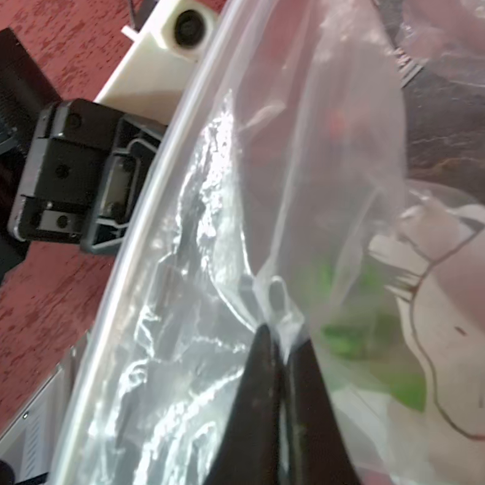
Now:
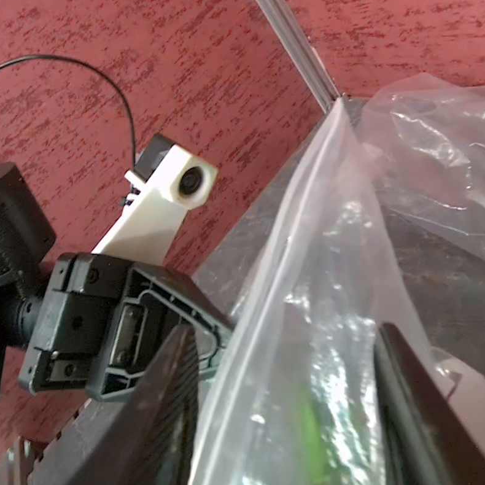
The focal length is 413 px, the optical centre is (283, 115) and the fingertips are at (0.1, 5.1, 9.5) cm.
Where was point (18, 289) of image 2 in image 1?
[20, 149]
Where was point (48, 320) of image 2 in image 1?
[32, 167]
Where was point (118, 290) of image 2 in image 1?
[109, 142]
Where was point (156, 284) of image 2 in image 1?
[146, 133]
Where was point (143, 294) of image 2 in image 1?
[132, 143]
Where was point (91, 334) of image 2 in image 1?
[83, 186]
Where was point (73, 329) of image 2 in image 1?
[59, 178]
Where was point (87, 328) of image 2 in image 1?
[77, 178]
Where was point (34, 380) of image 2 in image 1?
[20, 226]
